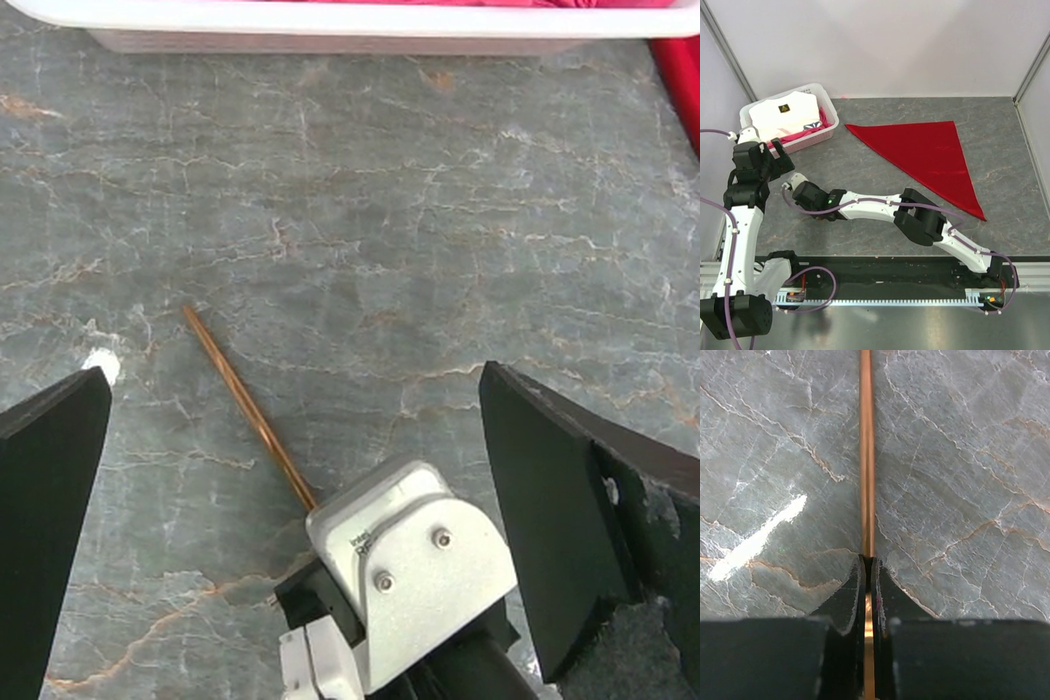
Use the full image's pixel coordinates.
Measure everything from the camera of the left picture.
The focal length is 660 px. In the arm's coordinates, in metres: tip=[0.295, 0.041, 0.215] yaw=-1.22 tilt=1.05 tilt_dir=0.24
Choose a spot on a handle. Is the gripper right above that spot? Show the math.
Handle: at (249, 408)
Where the gripper would land: (224, 395)
Error right in the picture ≈ 0.013 m
Error up in the picture ≈ -0.007 m
Picture right, in the arm's axes = (cos(yaw), sin(yaw)) = (cos(-1.22), sin(-1.22)) = (0.344, -0.939)
Picture up, in the arm's axes = (-sin(yaw), cos(yaw)) = (0.939, 0.344)
Move = error right × picture right + error up × picture up = 0.013 × (0.344, -0.939) + (-0.007) × (0.939, 0.344) = (-0.002, -0.015) m
Target = tip + move = (0.295, 0.041) + (-0.002, -0.015) = (0.293, 0.026) m
Length of the move = √((-0.002)² + (-0.015)²) = 0.015 m
Lined up (within 0.02 m)? 0.015 < 0.02, so yes
